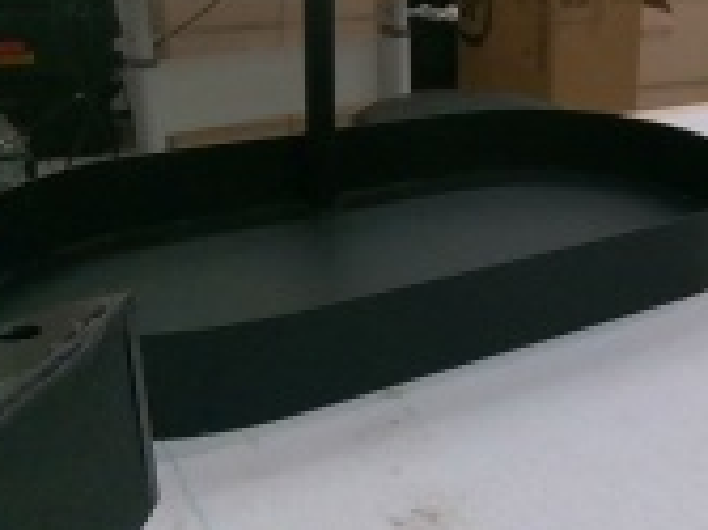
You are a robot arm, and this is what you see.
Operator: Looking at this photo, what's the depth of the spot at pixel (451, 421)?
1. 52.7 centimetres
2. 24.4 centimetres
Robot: 2. 24.4 centimetres
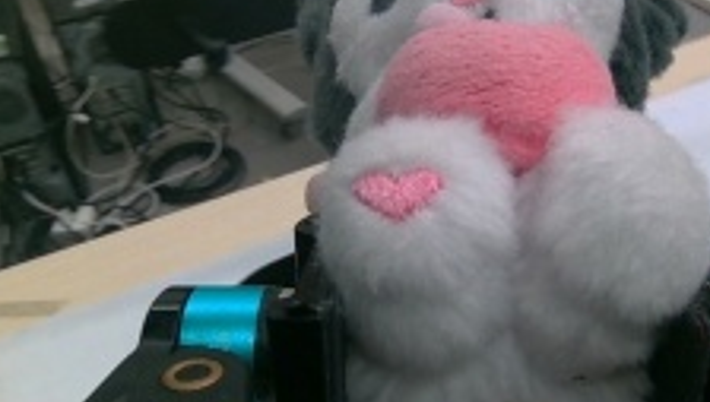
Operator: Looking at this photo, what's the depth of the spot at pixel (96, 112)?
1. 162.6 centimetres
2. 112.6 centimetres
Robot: 1. 162.6 centimetres
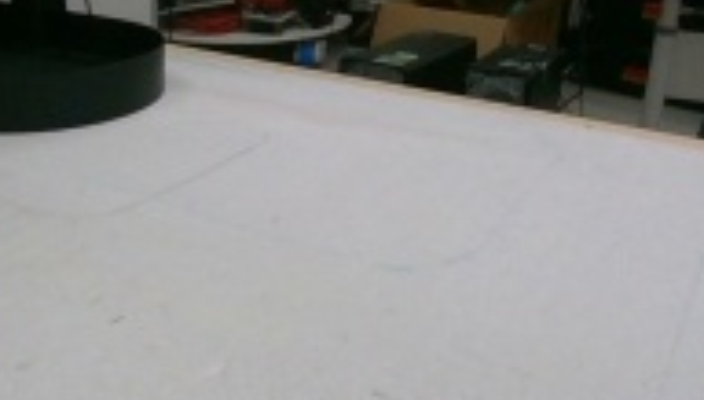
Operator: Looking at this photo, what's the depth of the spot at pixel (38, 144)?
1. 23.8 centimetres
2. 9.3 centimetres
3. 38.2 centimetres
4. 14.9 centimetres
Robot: 3. 38.2 centimetres
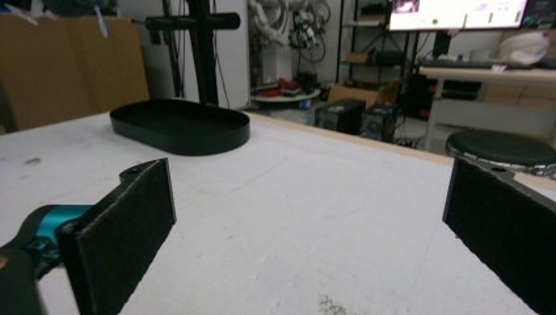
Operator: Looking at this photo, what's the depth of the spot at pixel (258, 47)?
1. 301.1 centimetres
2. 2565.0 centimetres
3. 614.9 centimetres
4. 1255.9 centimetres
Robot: 1. 301.1 centimetres
